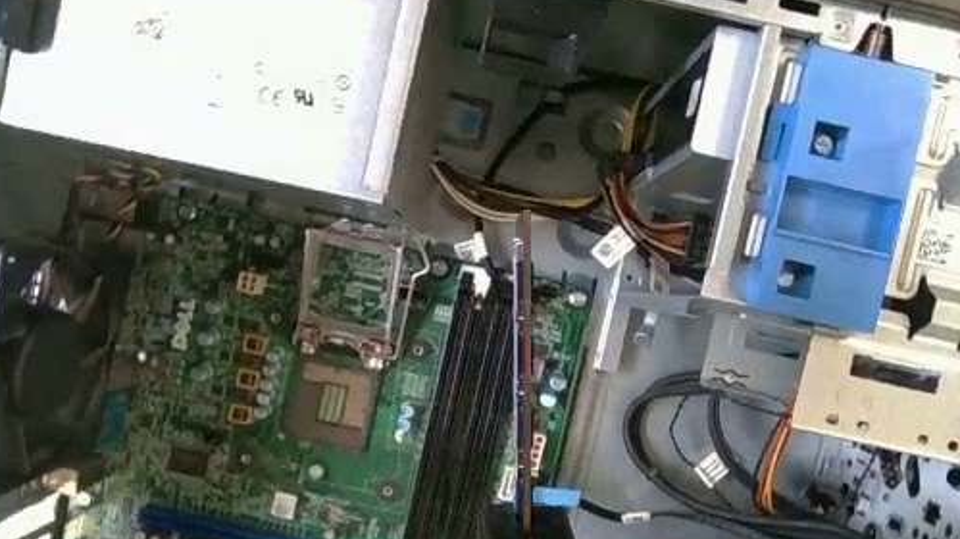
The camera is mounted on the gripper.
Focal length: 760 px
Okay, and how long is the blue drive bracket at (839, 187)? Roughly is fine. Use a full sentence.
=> The true length of the blue drive bracket at (839, 187), not its pixel size, is 3 in.
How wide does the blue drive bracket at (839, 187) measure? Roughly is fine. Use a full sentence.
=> From the image, the width of the blue drive bracket at (839, 187) is estimated at 2 in.
